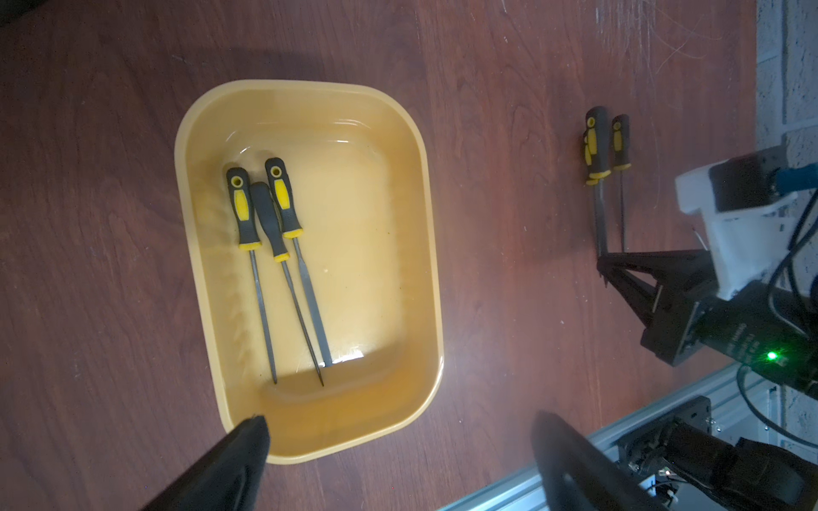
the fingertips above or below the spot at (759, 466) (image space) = Above
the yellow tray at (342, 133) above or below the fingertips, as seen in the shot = Above
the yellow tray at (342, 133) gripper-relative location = Left: 56 mm; up: 67 mm; forward: 218 mm
